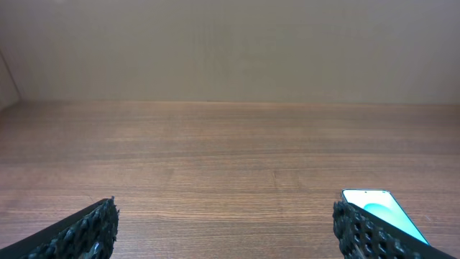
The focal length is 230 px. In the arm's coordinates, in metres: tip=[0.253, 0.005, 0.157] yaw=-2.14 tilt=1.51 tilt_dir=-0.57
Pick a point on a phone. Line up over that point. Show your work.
Phone: at (376, 201)
Spot straight below the gripper: below the image
Error right in the image ≈ 0.206 m
Error up in the image ≈ 0.165 m
Image right, in the arm's axes = (cos(yaw), sin(yaw)) = (cos(-2.14), sin(-2.14)) = (-0.539, -0.842)
Image up, in the arm's axes = (-sin(yaw), cos(yaw)) = (0.842, -0.539)
Move = error right × image right + error up × image up = 0.206 × (-0.539, -0.842) + 0.165 × (0.842, -0.539) = (0.028, -0.262) m
Goal = tip + move = (0.253, 0.005) + (0.028, -0.262) = (0.281, -0.257) m
Length of the move = √(0.028² + (-0.262)²) = 0.263 m
Lined up before moving (within 0.02 m)? 0.263 ≥ 0.02, so no
